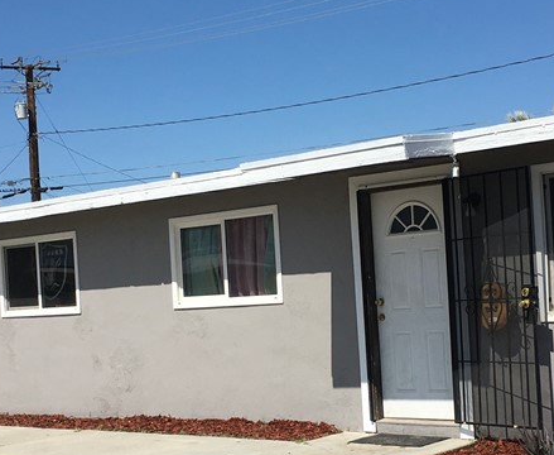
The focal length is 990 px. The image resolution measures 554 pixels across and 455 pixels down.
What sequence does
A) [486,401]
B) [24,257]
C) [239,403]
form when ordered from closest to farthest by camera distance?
[486,401] → [239,403] → [24,257]

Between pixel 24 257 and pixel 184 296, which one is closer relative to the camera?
pixel 184 296

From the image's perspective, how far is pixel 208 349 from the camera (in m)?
11.7

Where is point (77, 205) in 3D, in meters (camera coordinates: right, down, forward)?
(-2.48, -0.27, 12.70)

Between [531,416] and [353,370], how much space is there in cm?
214

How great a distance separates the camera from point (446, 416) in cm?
960

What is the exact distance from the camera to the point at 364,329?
10.1 meters

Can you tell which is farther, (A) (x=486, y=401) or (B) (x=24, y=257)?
(B) (x=24, y=257)

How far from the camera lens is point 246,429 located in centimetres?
1082

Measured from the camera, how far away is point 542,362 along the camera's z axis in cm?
863

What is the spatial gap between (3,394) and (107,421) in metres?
2.58

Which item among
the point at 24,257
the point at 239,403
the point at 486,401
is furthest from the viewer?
the point at 24,257

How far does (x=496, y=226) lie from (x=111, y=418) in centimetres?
608

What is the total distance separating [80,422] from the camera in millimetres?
12783

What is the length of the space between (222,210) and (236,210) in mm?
199

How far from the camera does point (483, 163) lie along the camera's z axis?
9.05 m

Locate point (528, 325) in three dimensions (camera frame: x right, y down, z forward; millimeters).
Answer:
(2237, 872, 8687)

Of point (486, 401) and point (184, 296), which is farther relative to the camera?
point (184, 296)

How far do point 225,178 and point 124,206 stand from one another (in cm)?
229

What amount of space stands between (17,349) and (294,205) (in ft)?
18.0

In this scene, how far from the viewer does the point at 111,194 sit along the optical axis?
1218 cm

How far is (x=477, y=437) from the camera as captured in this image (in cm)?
906

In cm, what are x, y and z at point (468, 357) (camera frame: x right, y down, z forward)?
(180, 122, 919)
